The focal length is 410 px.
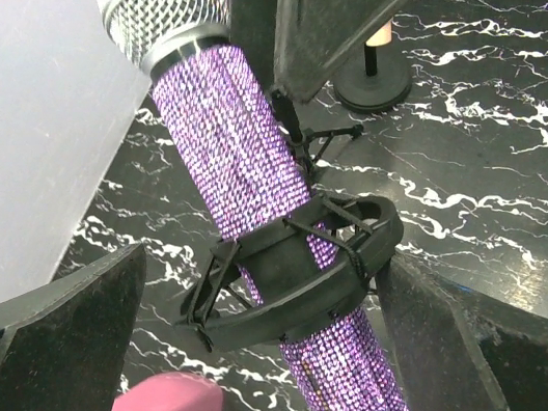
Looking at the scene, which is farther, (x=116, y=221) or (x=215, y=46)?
(x=116, y=221)

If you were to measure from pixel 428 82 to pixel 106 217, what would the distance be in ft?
1.750

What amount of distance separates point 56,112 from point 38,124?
0.106ft

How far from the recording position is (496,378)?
0.072 metres

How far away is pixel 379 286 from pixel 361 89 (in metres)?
0.498

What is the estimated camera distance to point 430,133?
56.3 centimetres

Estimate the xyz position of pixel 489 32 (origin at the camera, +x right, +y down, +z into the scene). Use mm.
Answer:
(314, -252, 594)

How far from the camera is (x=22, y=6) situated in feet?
1.626

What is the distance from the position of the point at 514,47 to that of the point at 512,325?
0.629 m

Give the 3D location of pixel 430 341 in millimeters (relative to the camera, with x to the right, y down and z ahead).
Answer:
(38, 33, 99)

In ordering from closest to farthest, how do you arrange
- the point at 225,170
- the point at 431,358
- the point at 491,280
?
the point at 431,358, the point at 225,170, the point at 491,280

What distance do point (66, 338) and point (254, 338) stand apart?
68 millimetres

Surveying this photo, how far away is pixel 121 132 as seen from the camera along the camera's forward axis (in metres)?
0.693

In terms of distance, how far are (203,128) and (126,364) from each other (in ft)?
1.634

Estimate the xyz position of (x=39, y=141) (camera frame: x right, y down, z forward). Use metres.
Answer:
(-0.331, -0.090, 0.562)

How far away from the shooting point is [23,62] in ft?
1.687

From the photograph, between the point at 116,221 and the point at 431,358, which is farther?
the point at 116,221

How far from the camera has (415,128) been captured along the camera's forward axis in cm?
57.1

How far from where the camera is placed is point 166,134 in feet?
2.216

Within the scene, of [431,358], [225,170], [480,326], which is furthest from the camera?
[225,170]

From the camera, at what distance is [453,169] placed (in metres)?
0.538

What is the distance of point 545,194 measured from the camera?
1.638 ft

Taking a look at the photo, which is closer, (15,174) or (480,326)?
(480,326)
